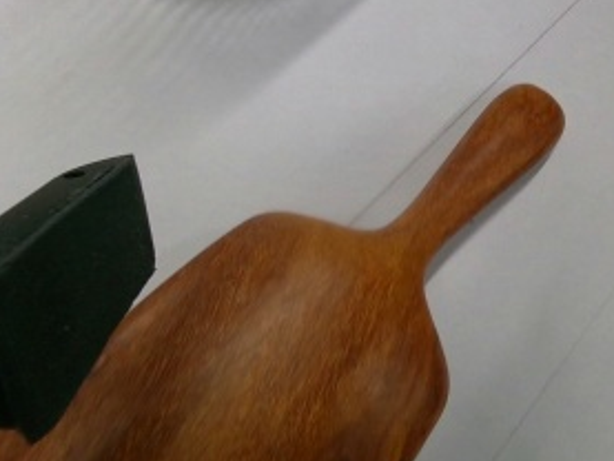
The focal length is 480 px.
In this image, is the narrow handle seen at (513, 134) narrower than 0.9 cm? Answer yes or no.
No.

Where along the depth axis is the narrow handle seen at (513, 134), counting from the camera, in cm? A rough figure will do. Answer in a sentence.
In camera coordinates, the narrow handle seen at (513, 134) has a depth of 18 cm.

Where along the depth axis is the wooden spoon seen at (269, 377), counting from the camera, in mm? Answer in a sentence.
The wooden spoon seen at (269, 377) has a depth from the camera of 120 mm.

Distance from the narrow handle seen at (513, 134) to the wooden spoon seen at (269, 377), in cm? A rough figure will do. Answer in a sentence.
Going straight from the wooden spoon seen at (269, 377) to the narrow handle seen at (513, 134) covers 12 cm.

